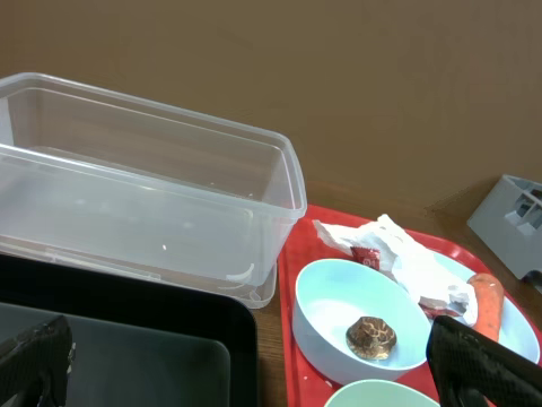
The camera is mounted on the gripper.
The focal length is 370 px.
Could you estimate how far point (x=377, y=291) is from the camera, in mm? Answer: 353 mm, roughly.
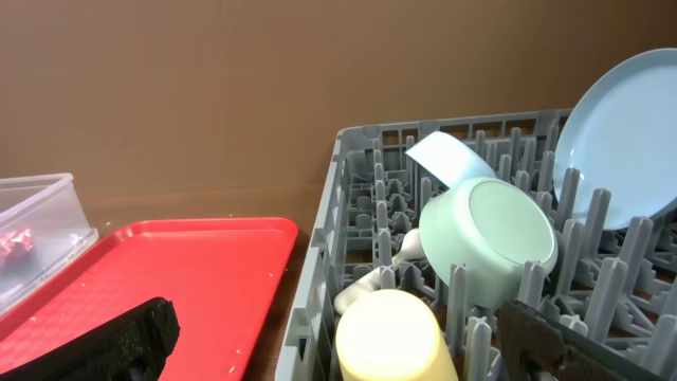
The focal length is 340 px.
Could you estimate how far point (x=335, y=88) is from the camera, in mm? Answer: 568 mm, roughly.
